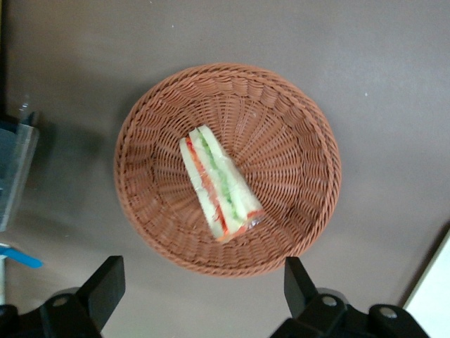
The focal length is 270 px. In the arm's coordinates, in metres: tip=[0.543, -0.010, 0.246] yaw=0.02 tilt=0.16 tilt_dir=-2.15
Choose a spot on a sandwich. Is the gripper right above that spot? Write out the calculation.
Sandwich: at (218, 183)
Where the gripper would land: (227, 177)
Offset right in the image ~ -0.010 m
Offset up in the image ~ -0.005 m
Image right, in the arm's axes = (cos(yaw), sin(yaw)) = (cos(0.02), sin(0.02)) = (1.000, 0.020)
Image up, in the arm's axes = (-sin(yaw), cos(yaw)) = (-0.020, 1.000)
Move = offset right * image right + offset up * image up = -0.010 * (1.000, 0.020) + (-0.005) * (-0.020, 1.000) = (-0.010, -0.005) m
Target = tip + move = (0.543, -0.010) + (-0.010, -0.005) = (0.533, -0.015) m
Length of the move = sqrt((-0.010)**2 + (-0.005)**2) = 0.011 m
Lined up (within 0.02 m)? 0.011 < 0.02, so yes
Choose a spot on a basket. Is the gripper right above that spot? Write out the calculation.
Basket: at (295, 126)
Where the gripper would land: (227, 177)
Offset right in the image ~ 0.084 m
Offset up in the image ~ 0.052 m
Image right, in the arm's axes = (cos(yaw), sin(yaw)) = (cos(0.02), sin(0.02)) = (1.000, 0.020)
Image up, in the arm's axes = (-sin(yaw), cos(yaw)) = (-0.020, 1.000)
Move = offset right * image right + offset up * image up = 0.084 * (1.000, 0.020) + 0.052 * (-0.020, 1.000) = (0.083, 0.054) m
Target = tip + move = (0.543, -0.010) + (0.083, 0.054) = (0.626, 0.044) m
Length of the move = sqrt(0.083**2 + 0.054**2) = 0.099 m
Lined up (within 0.02 m)? 0.099 >= 0.02, so no
